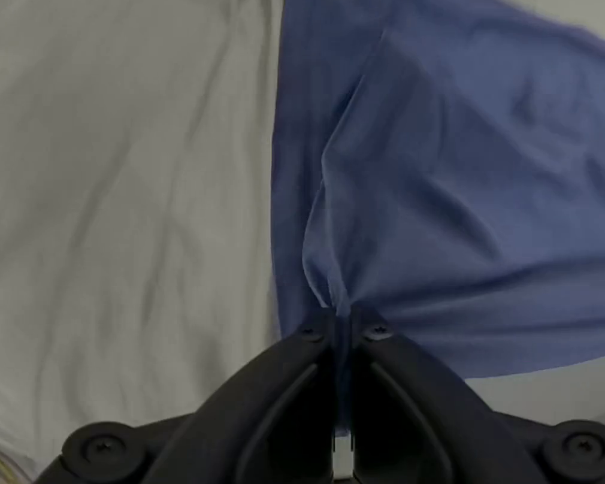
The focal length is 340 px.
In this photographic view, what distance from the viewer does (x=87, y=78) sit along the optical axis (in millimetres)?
175

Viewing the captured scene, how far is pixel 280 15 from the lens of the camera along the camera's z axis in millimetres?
189

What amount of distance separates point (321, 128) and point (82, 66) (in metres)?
0.166

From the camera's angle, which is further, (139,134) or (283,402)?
(139,134)

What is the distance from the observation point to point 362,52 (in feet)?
0.579

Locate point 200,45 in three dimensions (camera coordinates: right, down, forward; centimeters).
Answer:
(-6.7, -11.8, 18.2)

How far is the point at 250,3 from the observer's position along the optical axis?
189mm

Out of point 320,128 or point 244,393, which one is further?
point 320,128

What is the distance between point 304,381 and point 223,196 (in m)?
0.120

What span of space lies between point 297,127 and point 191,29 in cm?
10.1

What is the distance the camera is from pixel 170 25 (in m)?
0.184

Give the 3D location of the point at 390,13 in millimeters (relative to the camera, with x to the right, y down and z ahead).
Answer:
(55, -145, 178)

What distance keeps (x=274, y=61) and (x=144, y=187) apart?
0.106m

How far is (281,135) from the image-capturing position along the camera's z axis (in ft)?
0.594

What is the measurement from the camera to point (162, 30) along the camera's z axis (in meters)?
0.183

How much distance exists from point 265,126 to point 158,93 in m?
0.069

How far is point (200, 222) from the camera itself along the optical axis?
0.579 feet

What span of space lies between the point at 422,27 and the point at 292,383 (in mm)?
211

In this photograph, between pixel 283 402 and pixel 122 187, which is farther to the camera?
pixel 122 187

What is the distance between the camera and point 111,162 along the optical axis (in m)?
0.170

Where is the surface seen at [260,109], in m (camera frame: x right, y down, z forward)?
(-0.025, -0.074, 0.182)
